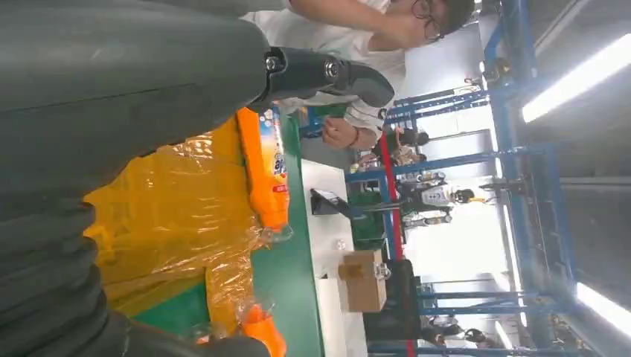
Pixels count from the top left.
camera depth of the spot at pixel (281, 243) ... 71.8 cm
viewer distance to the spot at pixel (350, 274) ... 113.2 cm
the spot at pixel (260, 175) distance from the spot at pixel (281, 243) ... 21.6 cm
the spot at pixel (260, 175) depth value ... 56.5 cm
